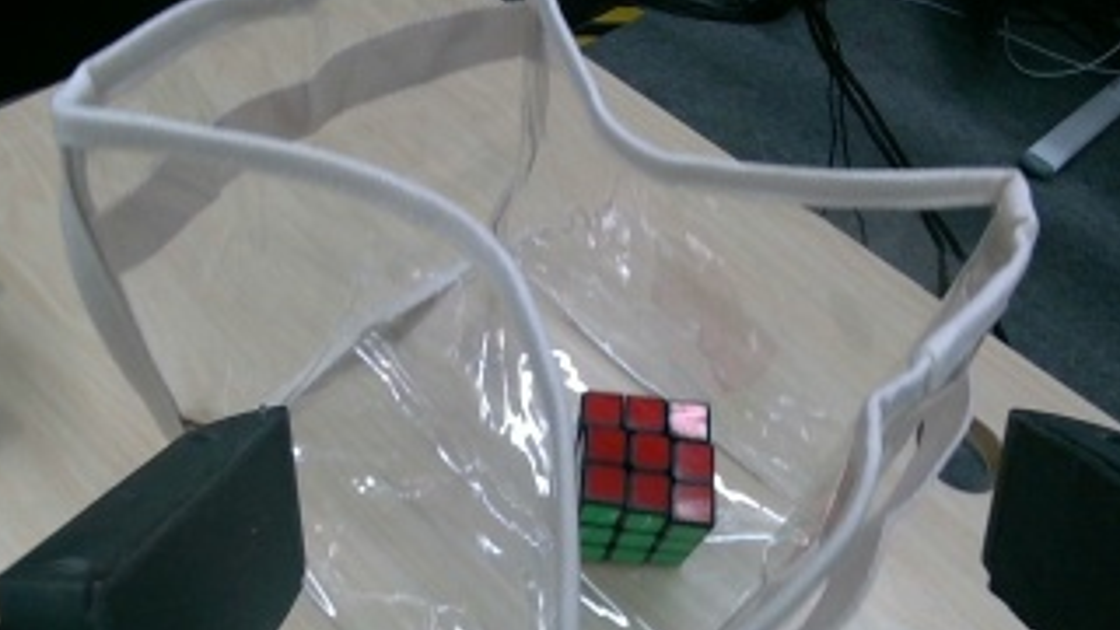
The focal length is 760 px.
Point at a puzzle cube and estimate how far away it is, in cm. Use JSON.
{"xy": [642, 432], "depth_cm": 31.9}
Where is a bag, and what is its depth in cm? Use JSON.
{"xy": [386, 253], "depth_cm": 43.6}
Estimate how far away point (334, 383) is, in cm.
38.8
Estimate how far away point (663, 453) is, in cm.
31.5
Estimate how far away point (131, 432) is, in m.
0.363
